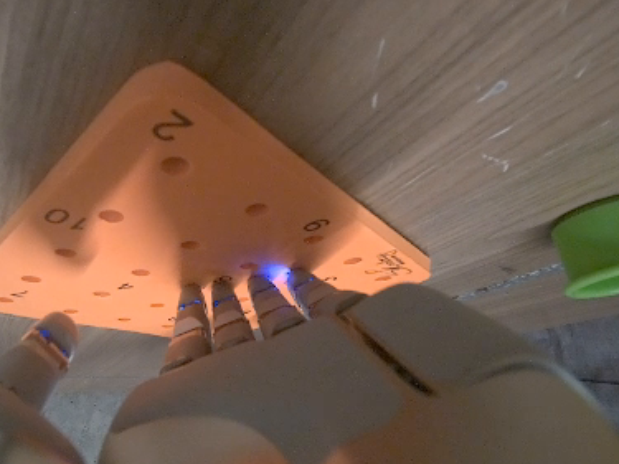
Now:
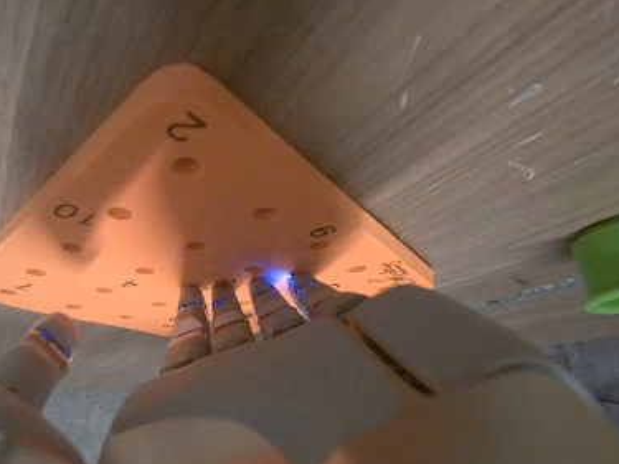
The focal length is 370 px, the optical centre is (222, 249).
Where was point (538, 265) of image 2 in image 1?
[522, 252]
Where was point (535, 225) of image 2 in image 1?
[514, 214]
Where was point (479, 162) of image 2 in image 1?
[455, 156]
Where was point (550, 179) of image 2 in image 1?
[525, 169]
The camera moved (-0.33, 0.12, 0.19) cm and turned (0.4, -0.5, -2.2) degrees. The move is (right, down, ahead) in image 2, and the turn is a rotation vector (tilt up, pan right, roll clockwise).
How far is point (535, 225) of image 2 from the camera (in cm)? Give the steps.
In image 1: (514, 214)
Lens distortion: small
With the camera's turn undone = (514, 214) rotated by (-0.4, 0.5, 2.2) degrees = (520, 228)
Parallax in x = 520 - 535 = -15 px
Pixels from centre = 520 - 222 = 298 px
Depth = (focal length × move right - pixels from centre × move ahead) / parallax = (370 × (-0.33) - 298 × 0.19) / (-15) = (-122.1 - 56.62) / (-15) = -178.72 / (-15) = 11.9 cm
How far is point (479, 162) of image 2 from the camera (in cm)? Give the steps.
In image 1: (455, 156)
Lens distortion: small, but non-square pixels can throw off triangulation
Depth by eye ≈ 9.9 cm
